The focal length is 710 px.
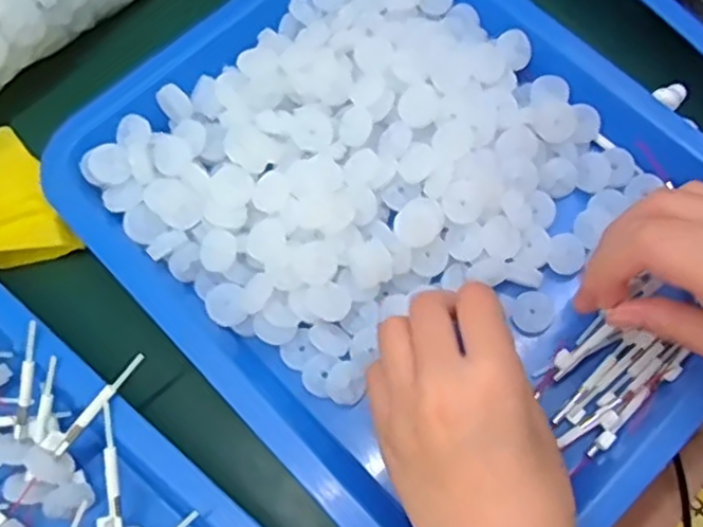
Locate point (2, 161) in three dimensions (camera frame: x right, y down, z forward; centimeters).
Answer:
(-17.4, -5.1, 38.4)

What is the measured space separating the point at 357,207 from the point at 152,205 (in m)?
0.105

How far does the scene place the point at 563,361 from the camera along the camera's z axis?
333mm

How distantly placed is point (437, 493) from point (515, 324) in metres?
0.113

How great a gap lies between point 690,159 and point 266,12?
0.253 meters

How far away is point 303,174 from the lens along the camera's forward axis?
14.35 inches

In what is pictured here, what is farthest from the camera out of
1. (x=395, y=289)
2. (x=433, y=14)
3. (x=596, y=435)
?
(x=433, y=14)

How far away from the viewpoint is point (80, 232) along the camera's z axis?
371 mm

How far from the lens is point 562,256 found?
14.15 inches

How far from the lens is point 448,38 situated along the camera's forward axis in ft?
1.281

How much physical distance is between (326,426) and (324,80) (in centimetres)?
18.0

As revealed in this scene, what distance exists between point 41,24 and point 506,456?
12.96 inches

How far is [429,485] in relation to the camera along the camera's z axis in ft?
0.905

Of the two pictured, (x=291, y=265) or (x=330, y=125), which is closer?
(x=291, y=265)

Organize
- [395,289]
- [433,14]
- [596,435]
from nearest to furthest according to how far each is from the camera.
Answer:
[596,435], [395,289], [433,14]

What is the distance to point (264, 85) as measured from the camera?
38.8cm

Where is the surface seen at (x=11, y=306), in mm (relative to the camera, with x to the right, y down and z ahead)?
(-162, 21, 364)

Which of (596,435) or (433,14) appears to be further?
(433,14)

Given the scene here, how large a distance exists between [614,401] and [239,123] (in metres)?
0.238

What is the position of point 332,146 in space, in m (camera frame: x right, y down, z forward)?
(-0.009, -0.061, 0.378)

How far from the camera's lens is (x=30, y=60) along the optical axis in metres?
0.418

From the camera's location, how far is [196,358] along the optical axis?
340mm
